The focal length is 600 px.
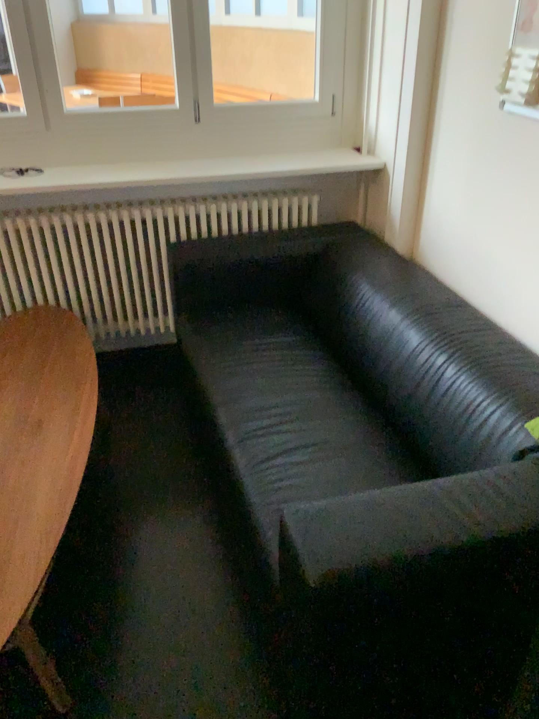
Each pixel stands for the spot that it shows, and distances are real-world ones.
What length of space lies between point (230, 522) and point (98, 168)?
1.62 m

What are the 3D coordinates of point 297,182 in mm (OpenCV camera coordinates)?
(136, -787, 2781)

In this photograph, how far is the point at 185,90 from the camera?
8.38ft

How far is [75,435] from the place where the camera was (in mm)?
1732

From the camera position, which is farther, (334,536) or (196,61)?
(196,61)

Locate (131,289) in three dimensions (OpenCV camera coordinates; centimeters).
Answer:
(-63, -29, 275)

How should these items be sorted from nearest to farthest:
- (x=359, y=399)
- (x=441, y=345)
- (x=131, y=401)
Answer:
(x=441, y=345) < (x=359, y=399) < (x=131, y=401)

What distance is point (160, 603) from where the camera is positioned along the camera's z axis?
172 centimetres

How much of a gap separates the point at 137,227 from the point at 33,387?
96 cm

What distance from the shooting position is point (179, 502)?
2055 millimetres

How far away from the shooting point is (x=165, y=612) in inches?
66.7

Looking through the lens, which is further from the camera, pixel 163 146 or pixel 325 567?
pixel 163 146

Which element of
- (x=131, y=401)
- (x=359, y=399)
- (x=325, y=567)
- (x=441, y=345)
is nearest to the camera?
(x=325, y=567)

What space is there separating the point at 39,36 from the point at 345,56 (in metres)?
1.24

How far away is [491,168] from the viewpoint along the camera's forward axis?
1775 mm

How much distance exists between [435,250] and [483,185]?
0.39m

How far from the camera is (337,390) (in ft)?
6.24

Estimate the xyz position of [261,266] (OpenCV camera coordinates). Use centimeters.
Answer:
(-3, -35, 247)

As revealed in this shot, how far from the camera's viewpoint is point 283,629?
4.46 ft

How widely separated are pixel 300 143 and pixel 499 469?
191 centimetres

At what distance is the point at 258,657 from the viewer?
5.12ft

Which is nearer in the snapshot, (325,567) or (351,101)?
(325,567)

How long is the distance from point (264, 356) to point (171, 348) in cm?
101
